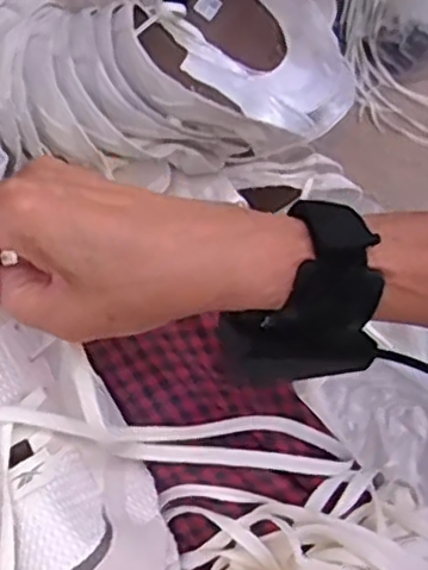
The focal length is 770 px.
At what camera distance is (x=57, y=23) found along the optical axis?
0.756m

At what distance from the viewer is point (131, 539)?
38.1 centimetres

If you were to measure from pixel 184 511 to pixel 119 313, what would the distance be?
0.504 feet

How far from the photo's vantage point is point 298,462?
411 millimetres

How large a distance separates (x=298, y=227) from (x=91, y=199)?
0.085 metres

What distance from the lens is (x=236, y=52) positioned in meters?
0.934

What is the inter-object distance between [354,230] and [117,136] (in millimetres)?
476

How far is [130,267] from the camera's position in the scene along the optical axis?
300 mm

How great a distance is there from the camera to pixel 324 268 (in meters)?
0.308

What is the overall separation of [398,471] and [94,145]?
48.6 cm

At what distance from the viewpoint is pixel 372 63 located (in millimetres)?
1331

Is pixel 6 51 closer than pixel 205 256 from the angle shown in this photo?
No

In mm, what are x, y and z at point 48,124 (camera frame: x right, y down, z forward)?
(-164, -159, 742)

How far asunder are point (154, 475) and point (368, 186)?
3.020ft

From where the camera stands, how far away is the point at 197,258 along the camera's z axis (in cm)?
30.2

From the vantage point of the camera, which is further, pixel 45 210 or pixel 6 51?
pixel 6 51

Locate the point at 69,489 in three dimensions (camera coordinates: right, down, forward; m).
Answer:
(-0.071, 0.100, 0.374)

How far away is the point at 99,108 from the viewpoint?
29.03 inches

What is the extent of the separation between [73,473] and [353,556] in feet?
0.466

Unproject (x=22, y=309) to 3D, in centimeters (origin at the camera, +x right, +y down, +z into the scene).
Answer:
(-8.4, 1.1, 33.0)
